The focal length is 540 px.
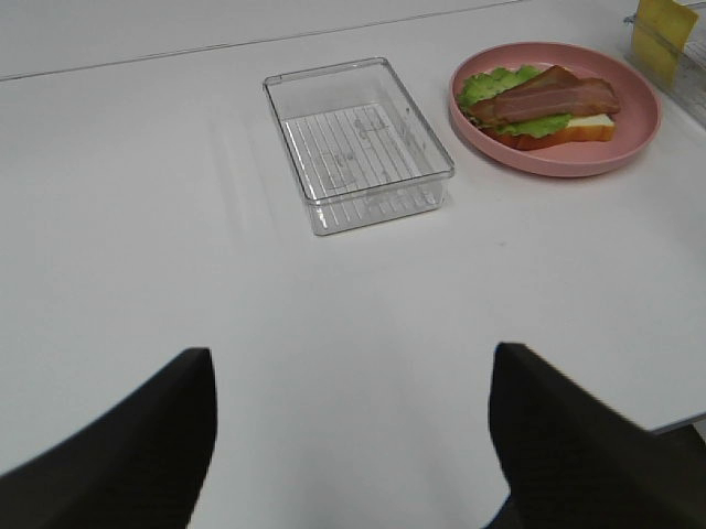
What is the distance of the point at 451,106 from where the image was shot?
0.564 metres

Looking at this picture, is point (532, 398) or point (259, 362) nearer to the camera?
point (532, 398)

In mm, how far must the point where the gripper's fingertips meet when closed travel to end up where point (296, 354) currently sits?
289

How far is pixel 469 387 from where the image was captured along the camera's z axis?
0.384m

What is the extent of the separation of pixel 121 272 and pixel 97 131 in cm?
20.1

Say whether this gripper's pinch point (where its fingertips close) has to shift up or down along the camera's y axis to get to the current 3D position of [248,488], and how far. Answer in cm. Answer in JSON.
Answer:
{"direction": "down", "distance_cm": 12.3}

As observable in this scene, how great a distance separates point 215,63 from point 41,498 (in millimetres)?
655

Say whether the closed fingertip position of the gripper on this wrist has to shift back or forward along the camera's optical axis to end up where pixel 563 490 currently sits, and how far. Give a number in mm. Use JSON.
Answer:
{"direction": "back", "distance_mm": 34}

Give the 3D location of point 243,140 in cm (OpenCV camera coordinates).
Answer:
(-11.2, -10.4, 56.5)

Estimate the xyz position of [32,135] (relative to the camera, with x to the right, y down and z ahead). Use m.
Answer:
(-0.330, -0.109, 0.570)

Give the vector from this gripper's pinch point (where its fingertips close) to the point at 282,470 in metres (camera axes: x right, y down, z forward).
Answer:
(-0.043, 0.114, 0.227)

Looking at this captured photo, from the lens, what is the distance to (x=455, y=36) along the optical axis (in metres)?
0.699

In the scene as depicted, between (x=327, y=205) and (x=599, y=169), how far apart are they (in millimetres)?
259

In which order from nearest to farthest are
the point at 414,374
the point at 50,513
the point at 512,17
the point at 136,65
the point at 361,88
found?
the point at 50,513
the point at 414,374
the point at 361,88
the point at 136,65
the point at 512,17

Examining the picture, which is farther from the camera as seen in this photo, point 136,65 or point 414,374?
point 136,65

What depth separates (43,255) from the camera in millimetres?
465

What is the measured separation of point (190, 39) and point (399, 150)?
1.098ft

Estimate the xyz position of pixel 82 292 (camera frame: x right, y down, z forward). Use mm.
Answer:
(-215, 42, 439)

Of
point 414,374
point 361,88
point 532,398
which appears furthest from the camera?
point 361,88

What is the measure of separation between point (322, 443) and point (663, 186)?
39.7 cm

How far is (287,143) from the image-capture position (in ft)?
1.624

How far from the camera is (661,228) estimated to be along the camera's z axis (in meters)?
0.483

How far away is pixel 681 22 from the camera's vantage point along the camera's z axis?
22.31 inches

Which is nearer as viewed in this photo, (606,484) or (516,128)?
(606,484)

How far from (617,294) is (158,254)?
378 mm

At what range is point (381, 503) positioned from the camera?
0.335 meters

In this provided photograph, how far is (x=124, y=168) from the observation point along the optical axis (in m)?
0.537
